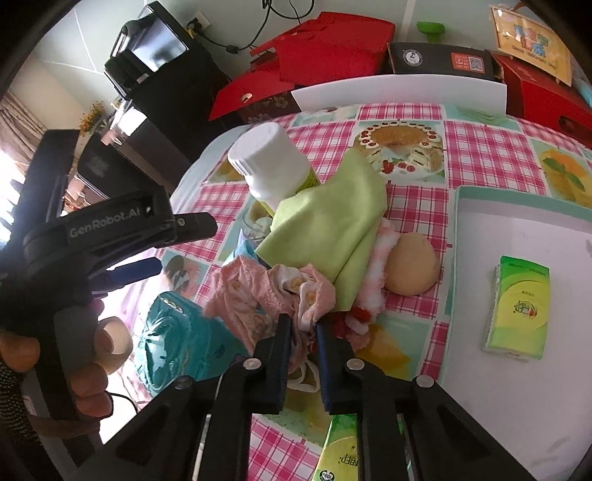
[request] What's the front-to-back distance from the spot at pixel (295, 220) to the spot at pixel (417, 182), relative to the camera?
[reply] Around 0.041 meters
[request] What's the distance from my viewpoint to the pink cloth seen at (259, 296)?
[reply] Around 0.130 meters
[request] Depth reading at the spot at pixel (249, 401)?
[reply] Around 0.064 meters
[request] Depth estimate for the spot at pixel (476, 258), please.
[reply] Around 0.135 meters
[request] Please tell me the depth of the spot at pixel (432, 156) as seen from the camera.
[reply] Around 0.194 meters
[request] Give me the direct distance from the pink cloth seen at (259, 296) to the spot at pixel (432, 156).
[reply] Around 0.221 meters
